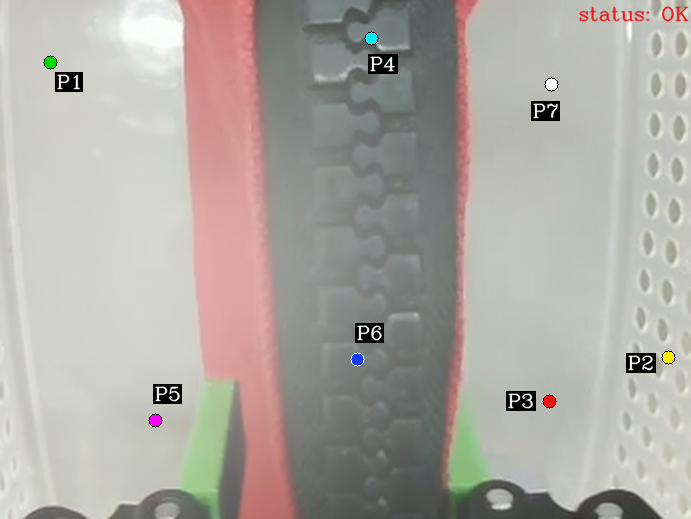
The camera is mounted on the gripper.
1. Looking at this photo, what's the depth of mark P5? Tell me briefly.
The depth is 20.9 cm.
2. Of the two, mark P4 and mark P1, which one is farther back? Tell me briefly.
Farther: mark P1
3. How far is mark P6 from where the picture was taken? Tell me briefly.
Around 9.8 cm.
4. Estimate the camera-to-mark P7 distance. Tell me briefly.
20.1 cm from the camera.
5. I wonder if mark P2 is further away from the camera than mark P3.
no
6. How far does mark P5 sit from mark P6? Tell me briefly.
That's roughly 13.1 cm.
